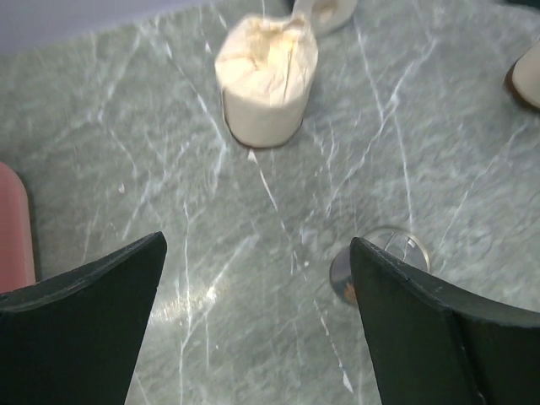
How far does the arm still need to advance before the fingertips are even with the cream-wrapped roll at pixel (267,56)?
Around 270 millimetres

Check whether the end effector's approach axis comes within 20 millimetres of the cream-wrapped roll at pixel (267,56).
Nope

